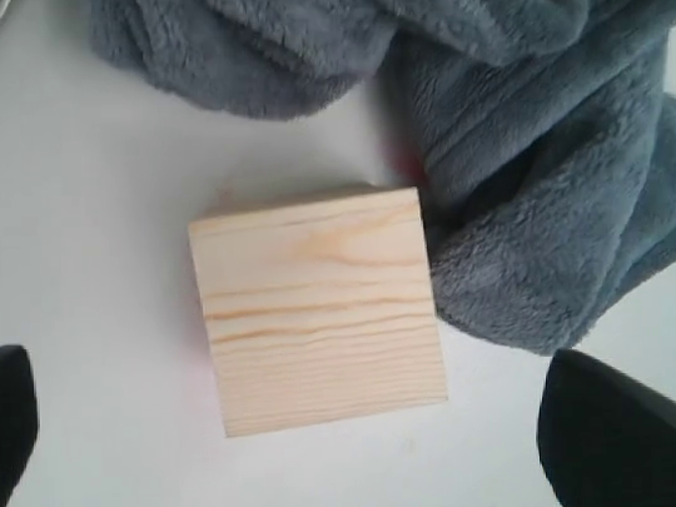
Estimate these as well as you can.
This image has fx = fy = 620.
> Determine the lateral and vertical displacement of the end effector required to align it with the towel at 522,81 in the end effector's frame. A rough figure will do. Reply in plain English.
Before approaching the towel at 522,81, the arm must first move 9 cm right and 5 cm up.
> How far away does the towel at 522,81 sit from the point where this was shot? A rough figure will do. Reply in plain English.
The distance between the lens and the towel at 522,81 is 23 cm.
